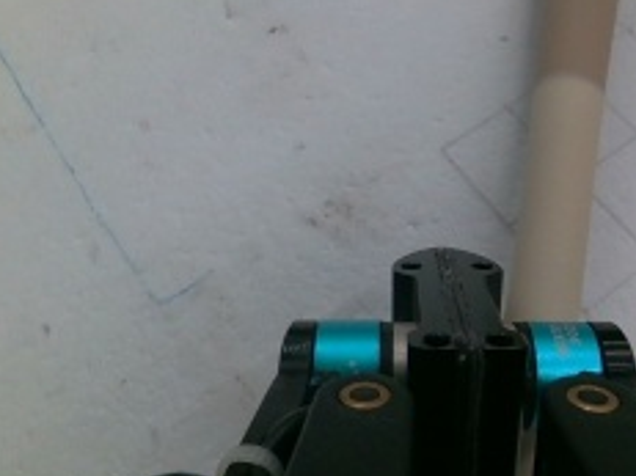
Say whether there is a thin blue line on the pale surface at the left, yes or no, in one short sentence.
Yes, a thin blue line runs across the surface at the left.

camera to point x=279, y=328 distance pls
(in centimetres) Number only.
12.2

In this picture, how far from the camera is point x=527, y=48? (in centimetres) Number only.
14.5

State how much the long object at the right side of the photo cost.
The photo doesn't show what it cost, so I can't tell.

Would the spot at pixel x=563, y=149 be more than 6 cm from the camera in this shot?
Yes.

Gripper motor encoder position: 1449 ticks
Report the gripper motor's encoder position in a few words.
1449 ticks

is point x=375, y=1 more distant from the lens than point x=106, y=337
Yes.

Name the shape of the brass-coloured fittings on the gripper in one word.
Round

